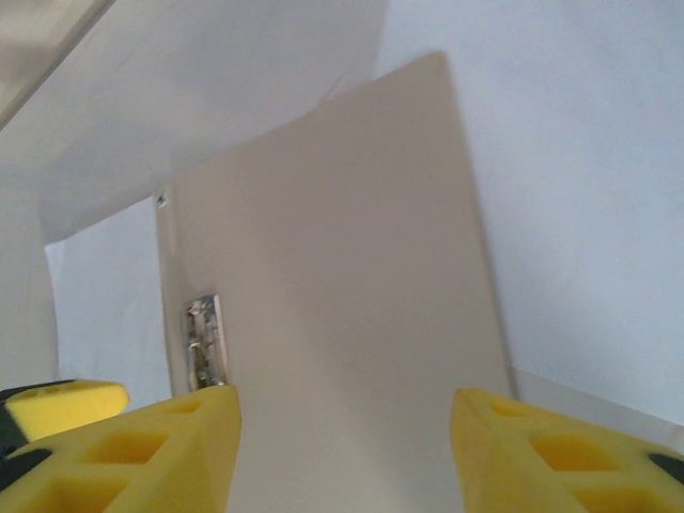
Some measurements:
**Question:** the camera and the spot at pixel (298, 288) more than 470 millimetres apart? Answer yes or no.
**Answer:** No

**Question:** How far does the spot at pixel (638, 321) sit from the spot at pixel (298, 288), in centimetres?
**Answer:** Approx. 18.5 centimetres

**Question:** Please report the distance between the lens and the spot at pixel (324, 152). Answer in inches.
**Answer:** Approx. 10.6 inches

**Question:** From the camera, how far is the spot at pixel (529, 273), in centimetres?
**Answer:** Approx. 20.0 centimetres

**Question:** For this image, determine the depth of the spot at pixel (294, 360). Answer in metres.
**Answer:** Approx. 0.279 metres

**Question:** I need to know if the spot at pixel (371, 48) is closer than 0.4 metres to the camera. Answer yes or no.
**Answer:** Yes

